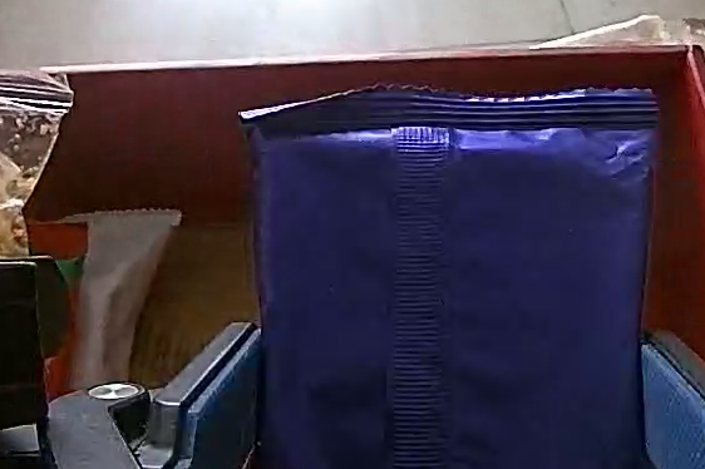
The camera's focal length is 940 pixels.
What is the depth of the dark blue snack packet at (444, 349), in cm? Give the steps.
Physical size ≈ 5.2 cm
Opposite edges: (260, 349), (641, 349)
Size in pixels = 641 - 260 = 381 px
Depth = focal length * physical size / size in pixels = 940 * 5.2 / 381 = 12.8 cm
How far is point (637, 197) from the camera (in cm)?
13.1
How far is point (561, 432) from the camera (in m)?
0.121
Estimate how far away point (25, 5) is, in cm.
88.7
